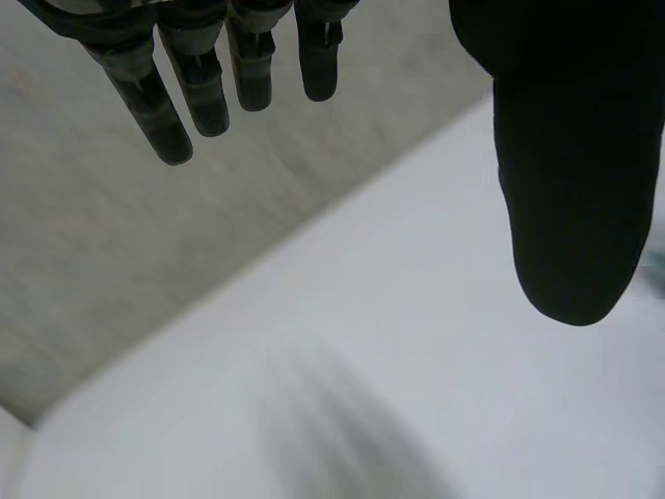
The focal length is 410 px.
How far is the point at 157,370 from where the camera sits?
58.1 cm

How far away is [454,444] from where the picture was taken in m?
0.29

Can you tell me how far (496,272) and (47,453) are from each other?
24.25 inches

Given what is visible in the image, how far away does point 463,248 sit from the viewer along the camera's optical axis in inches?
18.88

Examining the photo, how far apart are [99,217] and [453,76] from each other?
0.72 metres

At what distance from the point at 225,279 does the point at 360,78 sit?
1.452 ft

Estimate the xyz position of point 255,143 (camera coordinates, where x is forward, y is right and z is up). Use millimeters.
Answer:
(697, -134, 186)

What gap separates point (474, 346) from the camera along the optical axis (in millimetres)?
352

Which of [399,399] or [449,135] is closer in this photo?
[399,399]

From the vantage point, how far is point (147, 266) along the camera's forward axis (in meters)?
0.67

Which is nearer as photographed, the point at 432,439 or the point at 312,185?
the point at 432,439

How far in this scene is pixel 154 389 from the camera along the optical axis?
21.42 inches

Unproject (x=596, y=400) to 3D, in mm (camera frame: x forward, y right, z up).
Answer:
(272, 177, -100)

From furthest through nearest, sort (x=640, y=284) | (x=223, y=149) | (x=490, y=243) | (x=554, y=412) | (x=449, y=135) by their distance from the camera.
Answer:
(x=449, y=135) → (x=223, y=149) → (x=490, y=243) → (x=640, y=284) → (x=554, y=412)

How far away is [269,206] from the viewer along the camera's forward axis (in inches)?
28.95

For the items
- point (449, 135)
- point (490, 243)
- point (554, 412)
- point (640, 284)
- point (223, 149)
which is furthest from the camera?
point (449, 135)

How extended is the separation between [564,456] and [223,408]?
328mm

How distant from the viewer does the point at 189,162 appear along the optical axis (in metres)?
0.66

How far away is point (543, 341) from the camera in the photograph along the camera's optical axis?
326 mm

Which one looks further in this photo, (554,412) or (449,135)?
(449,135)

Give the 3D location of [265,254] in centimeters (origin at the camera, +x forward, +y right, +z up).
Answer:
(73.7, -12.3, -0.2)

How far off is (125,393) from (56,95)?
0.43 metres

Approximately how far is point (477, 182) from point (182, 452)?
0.51 meters
